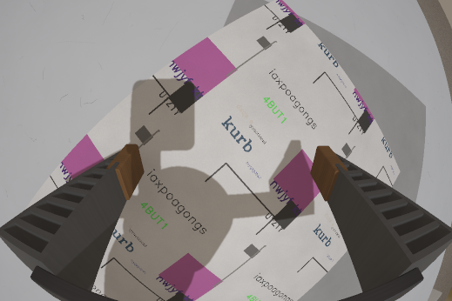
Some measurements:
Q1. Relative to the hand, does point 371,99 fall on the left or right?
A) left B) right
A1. B)

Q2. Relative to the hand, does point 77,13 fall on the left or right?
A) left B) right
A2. A)

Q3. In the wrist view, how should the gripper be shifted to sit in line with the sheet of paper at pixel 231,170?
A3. Right by 0.2 centimeters, down by 1.4 centimeters.

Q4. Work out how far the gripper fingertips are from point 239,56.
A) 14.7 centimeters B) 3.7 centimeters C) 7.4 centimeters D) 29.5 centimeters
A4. C)

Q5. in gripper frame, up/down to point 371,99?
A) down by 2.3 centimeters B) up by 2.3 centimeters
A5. B)

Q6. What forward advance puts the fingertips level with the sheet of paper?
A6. 1.0 centimeters.

